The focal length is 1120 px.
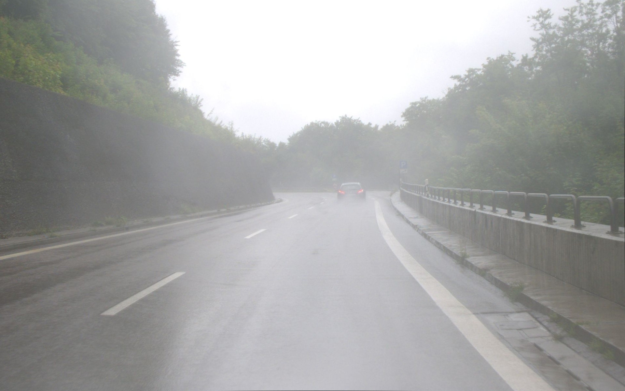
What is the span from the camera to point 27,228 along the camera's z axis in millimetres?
28525

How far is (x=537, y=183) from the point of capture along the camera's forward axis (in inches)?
1895

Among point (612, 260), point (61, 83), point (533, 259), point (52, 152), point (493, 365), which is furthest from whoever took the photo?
point (61, 83)

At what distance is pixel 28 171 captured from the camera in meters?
30.4

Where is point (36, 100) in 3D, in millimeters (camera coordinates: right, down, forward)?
(-8300, -2747, 33756)

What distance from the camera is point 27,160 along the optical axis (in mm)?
30650

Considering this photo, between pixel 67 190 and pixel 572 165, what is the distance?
76.4 feet

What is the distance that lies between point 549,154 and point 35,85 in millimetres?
24216

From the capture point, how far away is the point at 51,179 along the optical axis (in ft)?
107

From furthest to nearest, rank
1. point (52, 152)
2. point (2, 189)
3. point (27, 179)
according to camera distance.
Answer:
point (52, 152) > point (27, 179) > point (2, 189)

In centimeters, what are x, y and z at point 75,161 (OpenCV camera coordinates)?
(-756, -97, 3580)

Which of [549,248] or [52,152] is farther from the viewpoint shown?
[52,152]

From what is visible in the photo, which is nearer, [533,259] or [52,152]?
[533,259]

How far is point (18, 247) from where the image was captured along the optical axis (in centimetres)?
2471

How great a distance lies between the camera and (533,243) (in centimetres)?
1732

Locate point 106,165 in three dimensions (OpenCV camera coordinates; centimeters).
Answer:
(-724, -93, 3964)

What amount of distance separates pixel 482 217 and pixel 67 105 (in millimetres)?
18302

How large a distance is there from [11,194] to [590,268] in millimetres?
18333

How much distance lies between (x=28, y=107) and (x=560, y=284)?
70.9 feet

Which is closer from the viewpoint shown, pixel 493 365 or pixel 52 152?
pixel 493 365

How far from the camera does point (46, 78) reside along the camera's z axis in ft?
126

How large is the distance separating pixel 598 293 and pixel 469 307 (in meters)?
1.51

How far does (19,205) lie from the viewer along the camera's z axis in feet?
93.8
